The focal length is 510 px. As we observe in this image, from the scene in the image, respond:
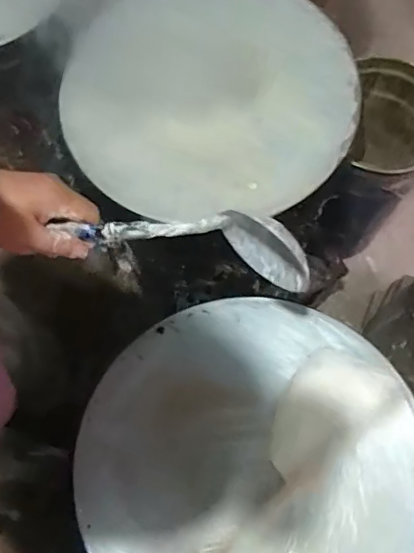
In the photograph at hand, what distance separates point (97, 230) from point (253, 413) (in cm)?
27.4

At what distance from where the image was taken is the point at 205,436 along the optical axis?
56.6cm

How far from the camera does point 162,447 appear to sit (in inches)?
22.17

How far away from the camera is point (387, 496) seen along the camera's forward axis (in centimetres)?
53.1

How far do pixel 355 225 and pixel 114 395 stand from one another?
92.7 centimetres

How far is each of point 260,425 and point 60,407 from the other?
0.82 m

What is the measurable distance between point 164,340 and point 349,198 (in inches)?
32.99

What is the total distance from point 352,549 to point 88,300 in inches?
38.30

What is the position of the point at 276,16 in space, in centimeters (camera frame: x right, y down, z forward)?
(9.2, -34.5, 73.2)

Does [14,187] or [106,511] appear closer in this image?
[14,187]

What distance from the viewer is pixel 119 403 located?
22.76 inches

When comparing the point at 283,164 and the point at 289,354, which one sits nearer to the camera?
the point at 289,354

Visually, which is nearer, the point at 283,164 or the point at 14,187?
the point at 14,187

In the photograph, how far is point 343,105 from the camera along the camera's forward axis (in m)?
0.69

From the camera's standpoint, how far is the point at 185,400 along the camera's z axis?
579 mm

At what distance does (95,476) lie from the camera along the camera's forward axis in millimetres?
544

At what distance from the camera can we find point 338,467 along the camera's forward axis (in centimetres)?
54.0

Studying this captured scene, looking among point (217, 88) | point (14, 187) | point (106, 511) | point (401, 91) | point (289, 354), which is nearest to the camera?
point (14, 187)

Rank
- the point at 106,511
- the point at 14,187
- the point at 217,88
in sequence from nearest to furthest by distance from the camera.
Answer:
the point at 14,187
the point at 106,511
the point at 217,88

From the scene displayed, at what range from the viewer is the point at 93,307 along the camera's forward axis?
1.33m

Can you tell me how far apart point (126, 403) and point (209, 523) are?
0.16 metres

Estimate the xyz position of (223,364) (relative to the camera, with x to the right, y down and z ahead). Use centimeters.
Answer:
(1.9, 10.3, 58.8)

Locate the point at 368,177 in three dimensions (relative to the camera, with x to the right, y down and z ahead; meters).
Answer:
(0.331, -0.199, 1.093)
